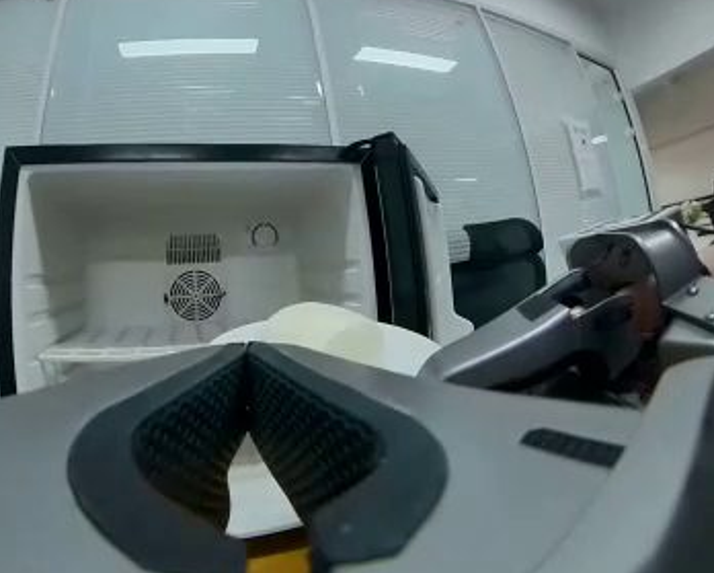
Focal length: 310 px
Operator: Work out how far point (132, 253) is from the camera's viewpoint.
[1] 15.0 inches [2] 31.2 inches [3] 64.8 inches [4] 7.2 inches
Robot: [1]
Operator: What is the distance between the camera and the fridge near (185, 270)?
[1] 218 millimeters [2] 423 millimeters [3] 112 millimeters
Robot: [2]
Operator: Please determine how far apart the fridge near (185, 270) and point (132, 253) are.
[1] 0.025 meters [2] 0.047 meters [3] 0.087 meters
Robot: [3]
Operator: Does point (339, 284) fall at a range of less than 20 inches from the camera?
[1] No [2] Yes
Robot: [2]
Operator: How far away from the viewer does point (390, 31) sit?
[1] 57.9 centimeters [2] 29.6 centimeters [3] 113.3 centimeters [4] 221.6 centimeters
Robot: [3]
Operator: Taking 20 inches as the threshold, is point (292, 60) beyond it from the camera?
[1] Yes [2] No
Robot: [1]
